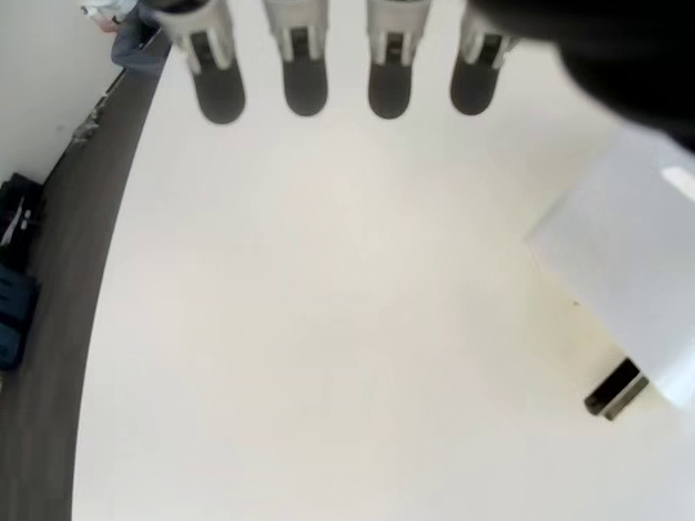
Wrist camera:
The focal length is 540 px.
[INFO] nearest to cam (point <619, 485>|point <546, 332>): point <619, 485>
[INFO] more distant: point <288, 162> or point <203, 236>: point <203, 236>
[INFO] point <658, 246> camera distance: 10.6 centimeters
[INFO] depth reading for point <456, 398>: 16.6 centimeters
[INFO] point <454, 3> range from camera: 24.3 centimeters
